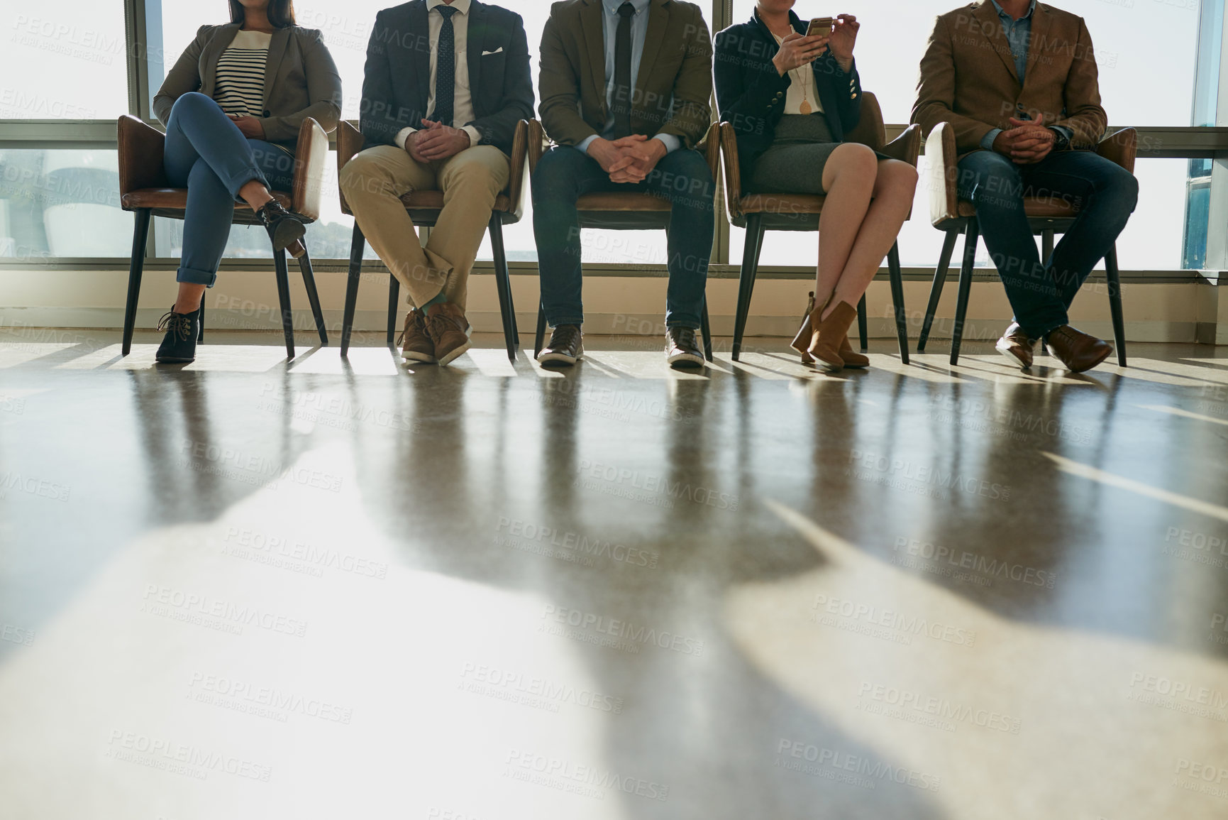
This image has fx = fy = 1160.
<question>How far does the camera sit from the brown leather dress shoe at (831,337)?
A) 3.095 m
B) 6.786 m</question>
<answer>A) 3.095 m</answer>
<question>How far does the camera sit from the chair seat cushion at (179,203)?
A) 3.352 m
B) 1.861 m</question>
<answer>A) 3.352 m</answer>
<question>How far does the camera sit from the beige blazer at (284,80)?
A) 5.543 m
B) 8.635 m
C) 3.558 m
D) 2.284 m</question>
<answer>C) 3.558 m</answer>
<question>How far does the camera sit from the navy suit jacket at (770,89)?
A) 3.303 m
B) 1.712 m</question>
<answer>A) 3.303 m</answer>
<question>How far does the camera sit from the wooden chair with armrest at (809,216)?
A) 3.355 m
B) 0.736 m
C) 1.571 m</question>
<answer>A) 3.355 m</answer>
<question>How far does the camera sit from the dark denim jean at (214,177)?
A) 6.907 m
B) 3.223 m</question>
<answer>B) 3.223 m</answer>
